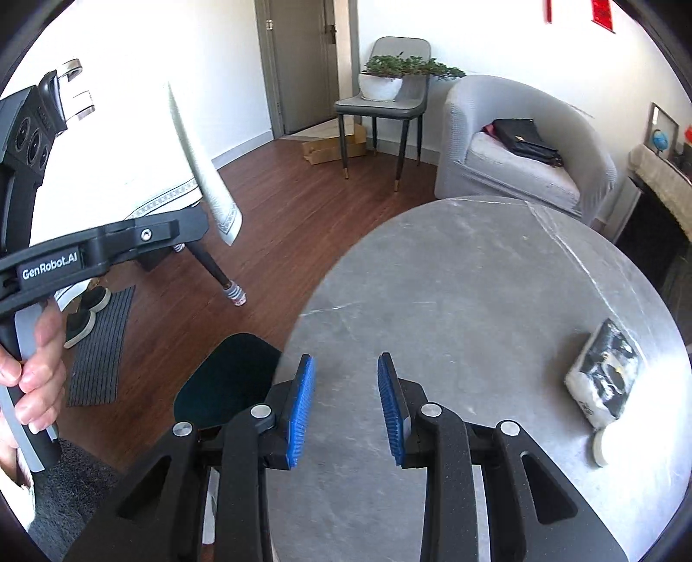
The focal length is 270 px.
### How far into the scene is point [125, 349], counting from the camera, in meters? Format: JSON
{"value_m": 0.733}

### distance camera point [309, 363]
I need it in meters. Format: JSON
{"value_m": 0.113}

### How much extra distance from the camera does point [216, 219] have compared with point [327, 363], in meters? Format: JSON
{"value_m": 0.390}

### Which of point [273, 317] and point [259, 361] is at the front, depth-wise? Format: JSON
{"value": "point [259, 361]"}

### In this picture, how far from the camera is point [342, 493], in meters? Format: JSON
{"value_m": 0.106}

